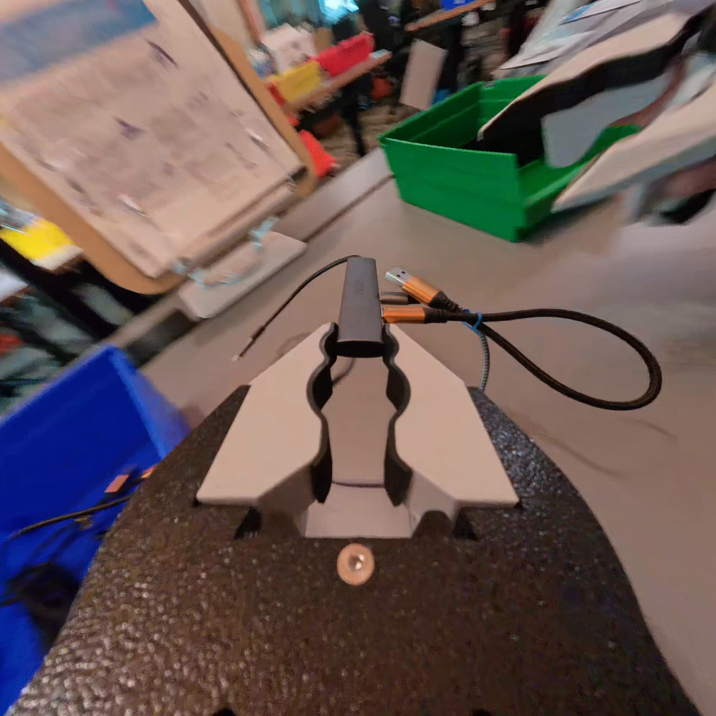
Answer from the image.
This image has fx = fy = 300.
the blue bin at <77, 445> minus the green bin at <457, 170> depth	-5.7 cm
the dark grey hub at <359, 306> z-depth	15.0 cm
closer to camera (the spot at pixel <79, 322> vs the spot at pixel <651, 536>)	the spot at pixel <651, 536>
